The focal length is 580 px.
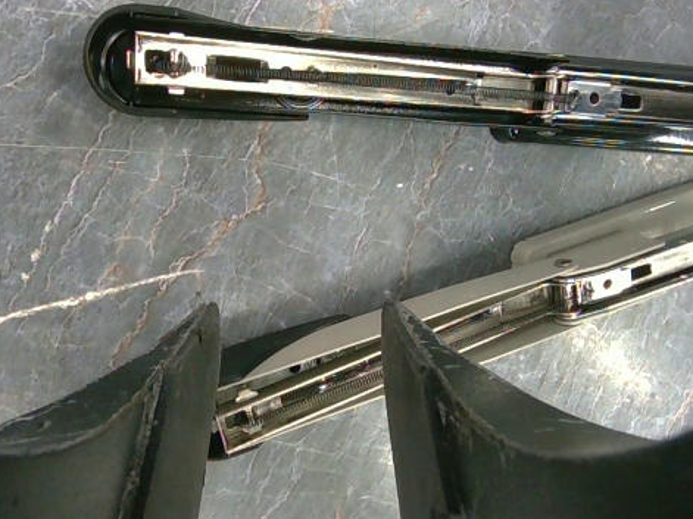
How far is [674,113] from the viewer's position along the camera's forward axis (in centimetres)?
21.1

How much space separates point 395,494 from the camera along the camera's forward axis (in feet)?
0.784

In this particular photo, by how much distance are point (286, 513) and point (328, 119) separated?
149mm

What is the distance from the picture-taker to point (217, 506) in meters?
0.211

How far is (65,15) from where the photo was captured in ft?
0.512

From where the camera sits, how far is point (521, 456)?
5.5 cm

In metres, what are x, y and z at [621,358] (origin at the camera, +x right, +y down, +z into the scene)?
(0.123, 0.044, 0.267)

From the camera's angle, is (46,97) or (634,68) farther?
(634,68)

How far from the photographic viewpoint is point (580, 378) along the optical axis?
261 mm

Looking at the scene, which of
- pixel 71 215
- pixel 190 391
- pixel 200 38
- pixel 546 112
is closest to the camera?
pixel 190 391

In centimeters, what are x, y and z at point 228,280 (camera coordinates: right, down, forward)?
(-4.0, 0.7, 19.2)

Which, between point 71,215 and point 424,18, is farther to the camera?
point 424,18

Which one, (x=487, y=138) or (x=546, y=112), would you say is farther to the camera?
(x=487, y=138)

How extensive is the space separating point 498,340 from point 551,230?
5.6cm

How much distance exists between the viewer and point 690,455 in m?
0.037

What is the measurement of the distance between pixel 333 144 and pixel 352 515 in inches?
5.78

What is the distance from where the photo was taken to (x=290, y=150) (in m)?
0.190

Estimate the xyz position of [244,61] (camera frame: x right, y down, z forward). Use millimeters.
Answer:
(-27, -54, 153)

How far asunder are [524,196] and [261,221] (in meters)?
0.104

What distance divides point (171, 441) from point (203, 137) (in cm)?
11.0

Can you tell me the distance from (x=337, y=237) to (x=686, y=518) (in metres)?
0.169

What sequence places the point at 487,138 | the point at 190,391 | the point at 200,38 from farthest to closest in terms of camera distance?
1. the point at 487,138
2. the point at 200,38
3. the point at 190,391

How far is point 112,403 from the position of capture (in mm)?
83
